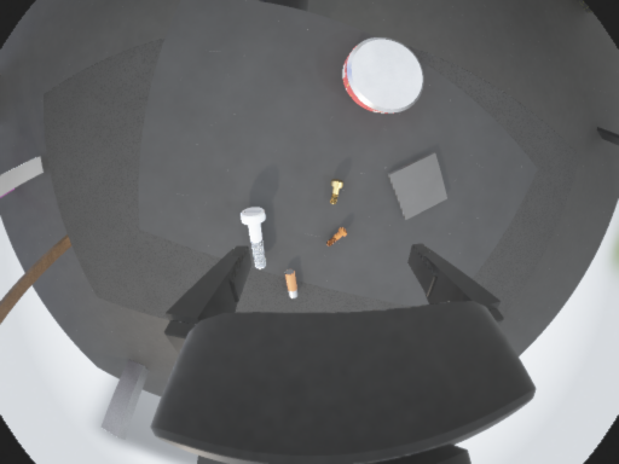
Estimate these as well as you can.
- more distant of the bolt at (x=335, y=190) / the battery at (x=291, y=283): battery
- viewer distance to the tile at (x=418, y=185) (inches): 10
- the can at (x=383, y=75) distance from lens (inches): 7
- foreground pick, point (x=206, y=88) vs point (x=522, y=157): point (x=206, y=88)
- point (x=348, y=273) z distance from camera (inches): 13
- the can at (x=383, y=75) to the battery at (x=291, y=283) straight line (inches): 12
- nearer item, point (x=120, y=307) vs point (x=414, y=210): point (x=414, y=210)
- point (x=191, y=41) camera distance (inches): 7
